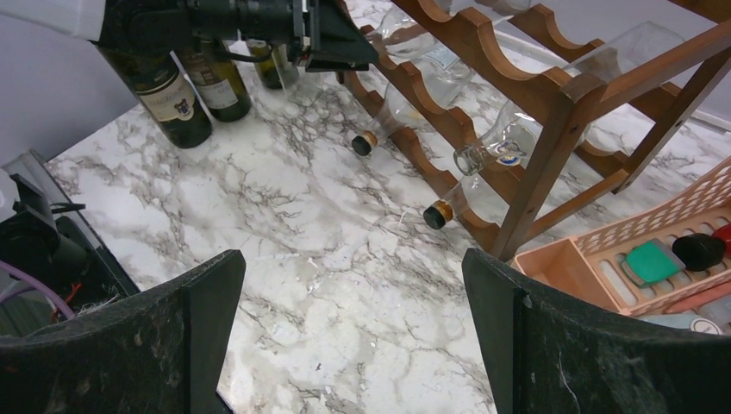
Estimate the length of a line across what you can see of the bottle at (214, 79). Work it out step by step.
Real size ~ 6.8 cm
Edges: (197, 90), (236, 68)
Size in pixels = sqrt((236 - 197)**2 + (90 - 68)**2) = 45 px
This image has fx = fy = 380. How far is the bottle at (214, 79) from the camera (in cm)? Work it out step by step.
Depth = focal length * real size / size in pixels = 380 * 6.8 / 45 = 57.4 cm
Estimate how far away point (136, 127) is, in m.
0.65
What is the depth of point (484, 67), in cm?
30.2
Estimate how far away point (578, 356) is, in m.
0.07
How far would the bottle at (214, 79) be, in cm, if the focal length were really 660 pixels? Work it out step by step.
Depth = focal length * real size / size in pixels = 660 * 6.8 / 45 = 99.7 cm
